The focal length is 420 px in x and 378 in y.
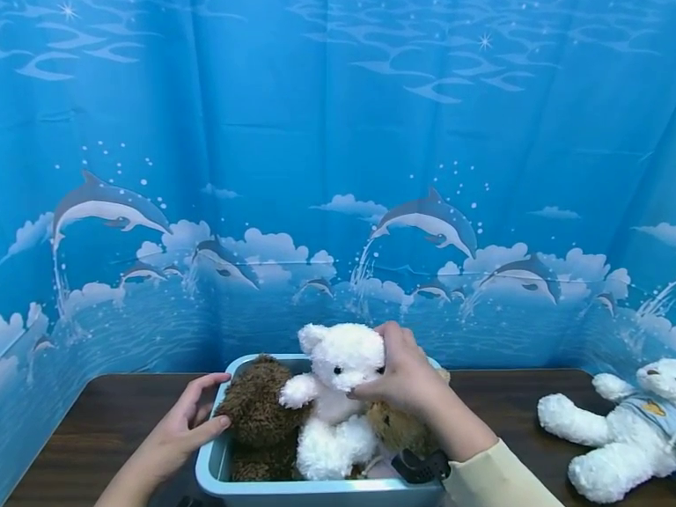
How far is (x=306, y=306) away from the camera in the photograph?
2.698ft

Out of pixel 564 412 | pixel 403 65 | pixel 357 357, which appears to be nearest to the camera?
pixel 357 357

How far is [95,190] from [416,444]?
64.1cm

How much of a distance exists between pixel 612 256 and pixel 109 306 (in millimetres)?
935

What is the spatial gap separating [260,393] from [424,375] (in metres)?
0.214

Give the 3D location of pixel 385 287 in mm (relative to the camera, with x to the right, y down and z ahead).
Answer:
(90, 73, 781)

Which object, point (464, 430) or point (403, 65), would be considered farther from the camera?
point (403, 65)

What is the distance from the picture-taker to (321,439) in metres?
0.538

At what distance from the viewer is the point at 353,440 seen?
0.531 m

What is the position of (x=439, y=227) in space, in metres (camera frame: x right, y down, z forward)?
(0.176, -0.050, 0.713)

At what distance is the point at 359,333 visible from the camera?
55.5 centimetres

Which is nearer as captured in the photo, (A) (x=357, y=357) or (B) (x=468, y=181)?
(A) (x=357, y=357)

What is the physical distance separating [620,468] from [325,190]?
64.2cm

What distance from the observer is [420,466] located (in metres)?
0.436

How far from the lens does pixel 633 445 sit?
598mm

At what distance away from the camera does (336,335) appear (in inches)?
21.65

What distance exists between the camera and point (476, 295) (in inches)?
31.13

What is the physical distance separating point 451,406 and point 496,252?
39.5 centimetres

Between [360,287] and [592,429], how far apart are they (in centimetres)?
47.1

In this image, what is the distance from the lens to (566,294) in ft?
2.526

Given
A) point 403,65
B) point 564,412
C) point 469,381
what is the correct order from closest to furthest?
point 403,65 < point 564,412 < point 469,381

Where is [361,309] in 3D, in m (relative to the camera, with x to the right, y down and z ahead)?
(0.046, 0.125, 0.828)

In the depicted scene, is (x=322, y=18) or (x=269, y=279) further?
(x=269, y=279)
